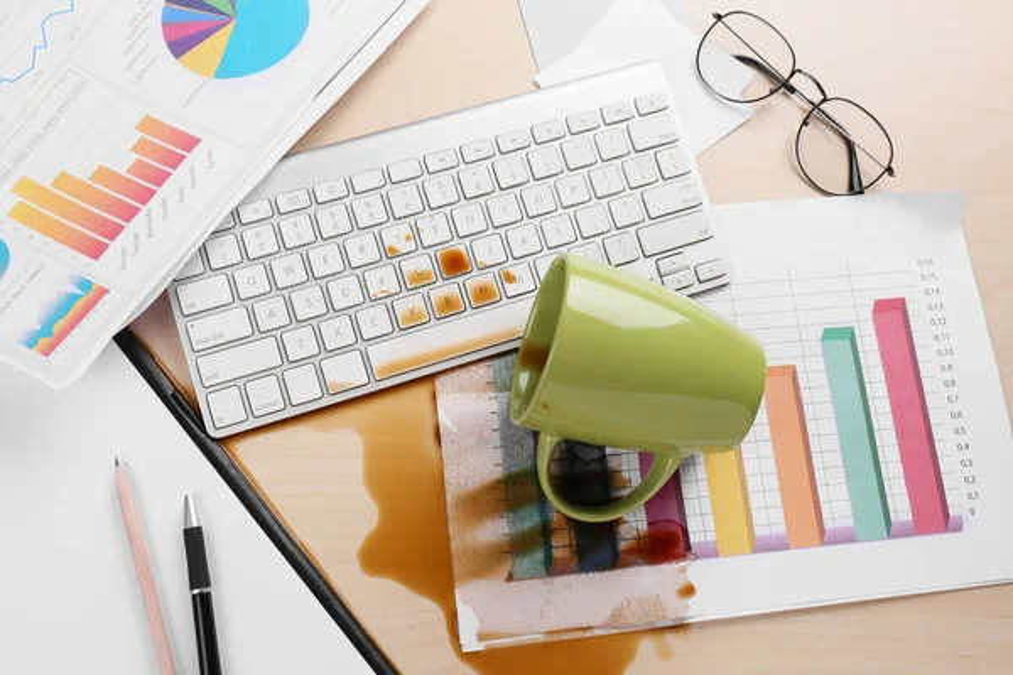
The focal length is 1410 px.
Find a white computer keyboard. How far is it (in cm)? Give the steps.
Position in the image: (433, 242)
Endpoints: (184, 343), (681, 145)
Span in pixels = sqrt((681 - 184)^2 + (343 - 145)^2) = 535 px
Real span: about 28.0 cm
Distance from the camera = focal length * real span / span in pixels = 1410 * 28.0 / 535 = 73.8 cm
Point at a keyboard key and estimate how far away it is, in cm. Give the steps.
Position in the image: (448, 340)
Endpoints: (370, 363), (527, 314)
Span in pixels = sqrt((527 - 370)^2 + (363 - 314)^2) = 164 px
Real span: about 8.5 cm
Distance from the camera = focal length * real span / span in pixels = 1410 * 8.5 / 164 = 73.1 cm
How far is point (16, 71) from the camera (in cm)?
73.5
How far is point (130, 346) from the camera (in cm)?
72.8
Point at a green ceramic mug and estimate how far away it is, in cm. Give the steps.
Position in the image: (628, 377)
Endpoints: (520, 346), (757, 407)
Span in pixels = sqrt((757 - 520)^2 + (407 - 346)^2) = 245 px
Real span: about 11.2 cm
Distance from the camera = focal length * real span / span in pixels = 1410 * 11.2 / 245 = 64.5 cm
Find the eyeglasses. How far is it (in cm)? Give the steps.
Position in the image: (828, 120)
Endpoints: (711, 26), (878, 179)
Span in pixels = sqrt((878 - 711)^2 + (179 - 26)^2) = 226 px
Real span: about 12.6 cm
Distance from the camera = focal length * real span / span in pixels = 1410 * 12.6 / 226 = 78.6 cm
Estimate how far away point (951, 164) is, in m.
0.780
